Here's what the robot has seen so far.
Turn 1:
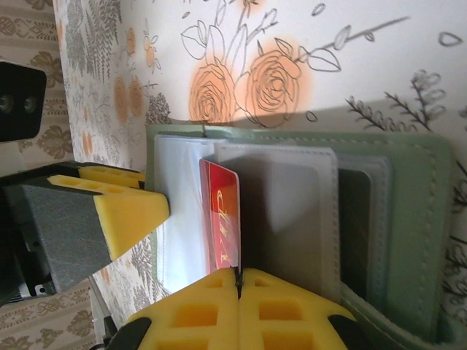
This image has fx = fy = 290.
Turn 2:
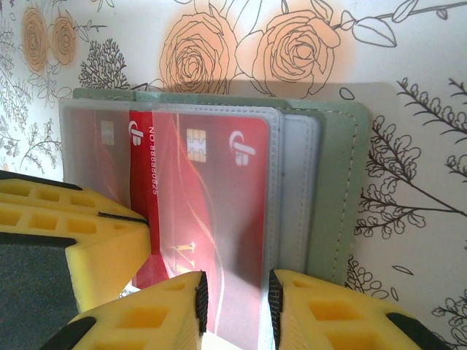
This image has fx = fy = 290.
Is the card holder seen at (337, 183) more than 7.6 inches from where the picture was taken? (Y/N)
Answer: N
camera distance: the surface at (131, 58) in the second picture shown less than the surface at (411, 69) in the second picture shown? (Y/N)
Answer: N
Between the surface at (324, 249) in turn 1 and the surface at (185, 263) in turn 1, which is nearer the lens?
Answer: surface at (324, 249) in turn 1
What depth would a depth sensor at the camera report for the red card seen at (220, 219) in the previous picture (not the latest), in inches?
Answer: 4.6
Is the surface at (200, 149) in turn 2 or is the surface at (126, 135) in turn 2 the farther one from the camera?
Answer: surface at (126, 135) in turn 2
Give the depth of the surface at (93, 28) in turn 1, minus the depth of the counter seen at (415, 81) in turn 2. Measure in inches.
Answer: 8.7
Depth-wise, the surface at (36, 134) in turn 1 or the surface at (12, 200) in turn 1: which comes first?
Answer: surface at (12, 200) in turn 1
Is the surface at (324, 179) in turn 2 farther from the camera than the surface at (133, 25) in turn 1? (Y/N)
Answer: N
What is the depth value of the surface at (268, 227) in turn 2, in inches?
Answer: 3.5
